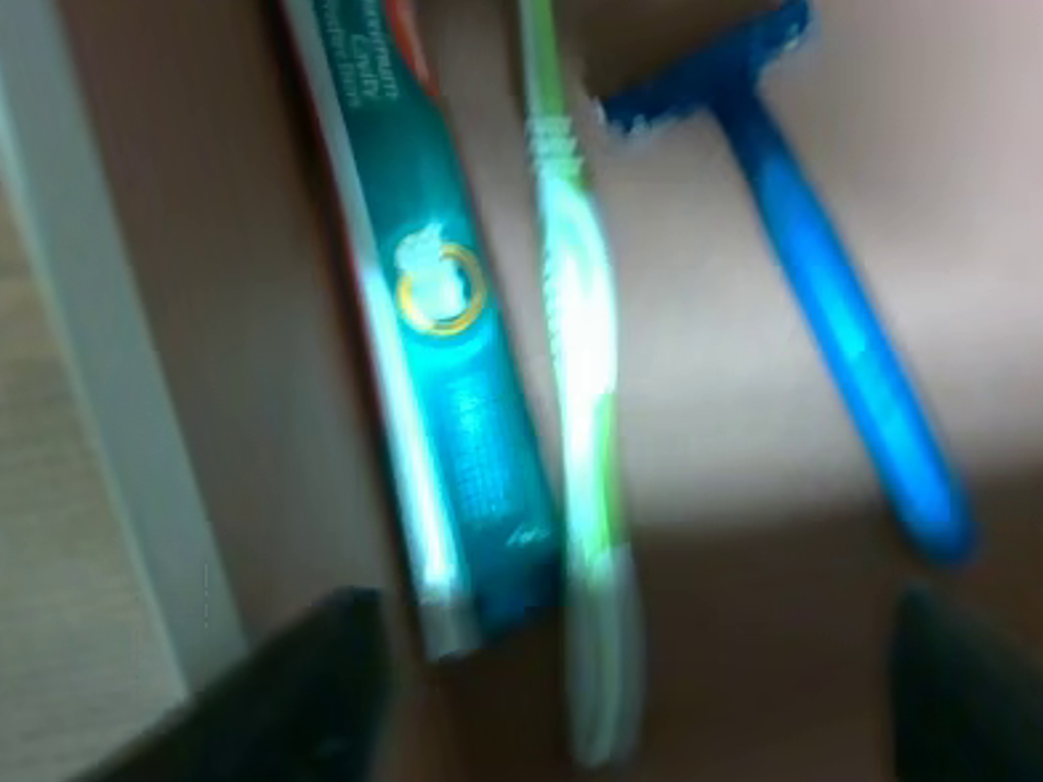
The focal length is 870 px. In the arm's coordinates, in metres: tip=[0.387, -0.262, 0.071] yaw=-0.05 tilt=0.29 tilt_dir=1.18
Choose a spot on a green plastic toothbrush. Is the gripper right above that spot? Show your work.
Green plastic toothbrush: pixel (594, 466)
Going straight down, the gripper lands at: (573, 435)
Offset right in the image ≈ 0.003 m
Offset up in the image ≈ -0.007 m
Image right, in the arm's axes = (cos(yaw), sin(yaw)) = (cos(-0.05), sin(-0.05)) = (0.999, -0.050)
Image up, in the arm's axes = (-sin(yaw), cos(yaw)) = (0.050, 0.999)
Move = offset right × image right + offset up × image up = 0.003 × (0.999, -0.050) + (-0.007) × (0.050, 0.999) = (0.003, -0.007) m
Target = tip + move = (0.387, -0.262) + (0.003, -0.007) = (0.390, -0.269) m
Length of the move = √(0.003² + (-0.007)²) = 0.008 m
Lined up (within 0.02 m)? 0.008 < 0.02, so yes
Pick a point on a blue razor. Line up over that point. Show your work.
Blue razor: pixel (706, 81)
Going straight down, the gripper lands at: (573, 435)
Offset right in the image ≈ 0.024 m
Offset up in the image ≈ 0.065 m
Image right, in the arm's axes = (cos(yaw), sin(yaw)) = (cos(-0.05), sin(-0.05)) = (0.999, -0.050)
Image up, in the arm's axes = (-sin(yaw), cos(yaw)) = (0.050, 0.999)
Move = offset right × image right + offset up × image up = 0.024 × (0.999, -0.050) + 0.065 × (0.050, 0.999) = (0.027, 0.064) m
Target = tip + move = (0.387, -0.262) + (0.027, 0.064) = (0.414, -0.198) m
Length of the move = √(0.027² + 0.064²) = 0.069 m
Already lined up (within 0.02 m)? 0.069 ≥ 0.02, so no
